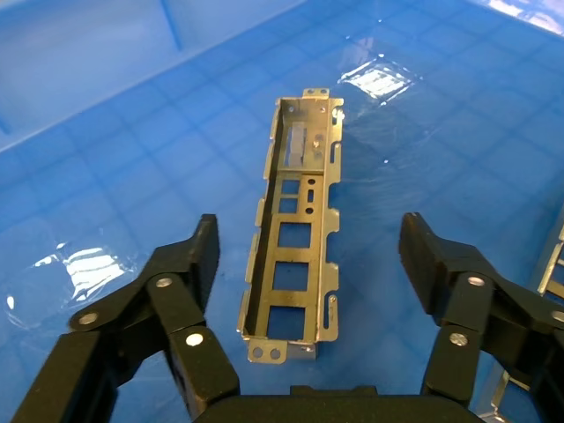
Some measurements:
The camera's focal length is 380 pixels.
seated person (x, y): not in the image
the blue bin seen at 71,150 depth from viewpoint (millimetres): 227
